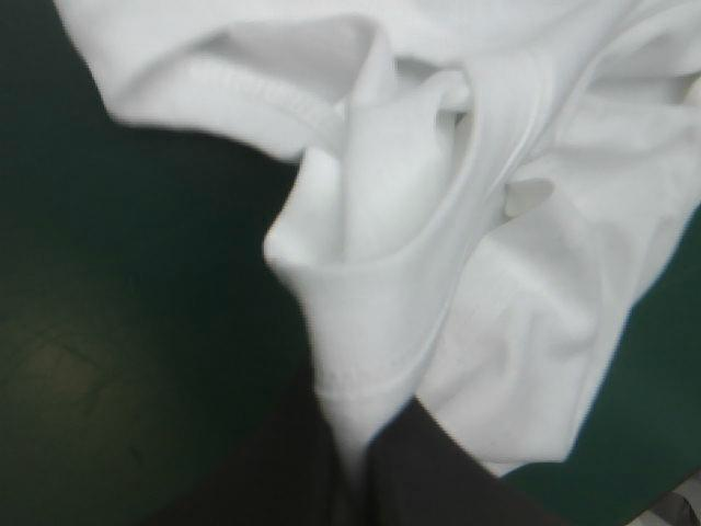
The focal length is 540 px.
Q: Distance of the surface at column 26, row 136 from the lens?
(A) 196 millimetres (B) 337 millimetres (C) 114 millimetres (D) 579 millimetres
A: (A) 196 millimetres
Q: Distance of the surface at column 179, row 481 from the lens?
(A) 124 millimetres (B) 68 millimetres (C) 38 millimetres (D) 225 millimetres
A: (D) 225 millimetres
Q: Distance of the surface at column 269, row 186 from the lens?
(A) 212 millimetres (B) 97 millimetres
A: (A) 212 millimetres
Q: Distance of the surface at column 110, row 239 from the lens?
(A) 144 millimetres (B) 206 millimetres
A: (B) 206 millimetres
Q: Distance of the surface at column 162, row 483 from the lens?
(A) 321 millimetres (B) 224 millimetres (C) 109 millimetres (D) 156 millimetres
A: (B) 224 millimetres
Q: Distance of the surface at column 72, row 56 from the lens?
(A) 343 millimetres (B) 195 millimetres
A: (B) 195 millimetres
